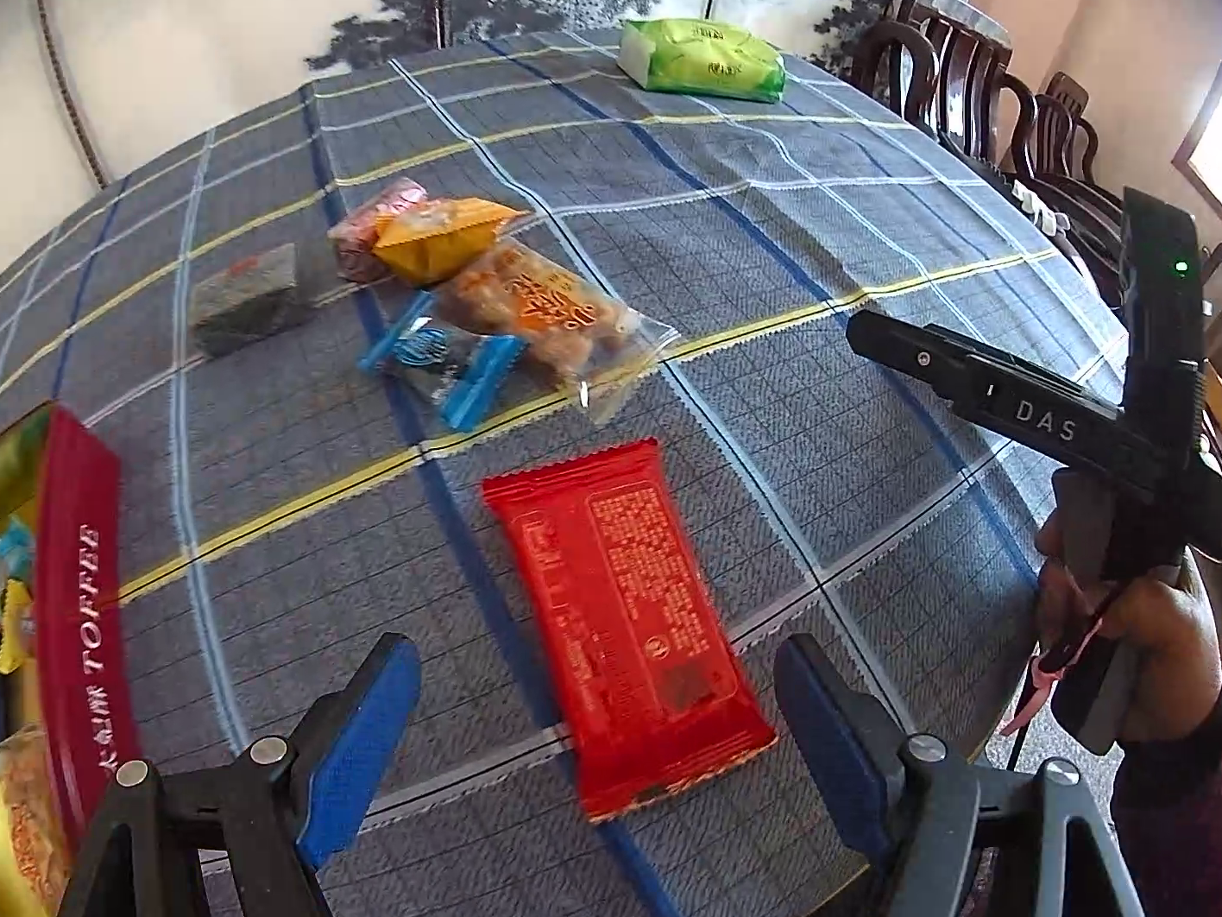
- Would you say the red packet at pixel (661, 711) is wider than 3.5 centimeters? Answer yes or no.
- Yes.
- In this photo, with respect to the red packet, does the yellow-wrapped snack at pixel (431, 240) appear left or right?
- Left.
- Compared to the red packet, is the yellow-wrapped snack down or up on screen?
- Up.
